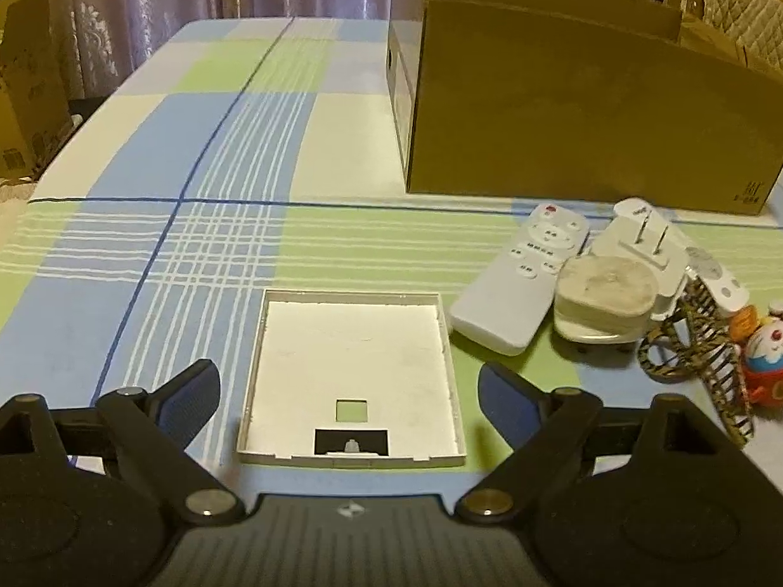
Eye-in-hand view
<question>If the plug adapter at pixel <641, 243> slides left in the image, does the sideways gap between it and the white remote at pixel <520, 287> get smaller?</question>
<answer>Yes.</answer>
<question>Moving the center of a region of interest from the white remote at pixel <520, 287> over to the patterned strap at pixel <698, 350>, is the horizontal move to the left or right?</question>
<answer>Right.</answer>
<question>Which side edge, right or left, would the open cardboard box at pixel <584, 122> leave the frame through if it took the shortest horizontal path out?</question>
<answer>Right.</answer>
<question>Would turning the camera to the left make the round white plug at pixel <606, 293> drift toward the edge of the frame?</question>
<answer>Yes.</answer>
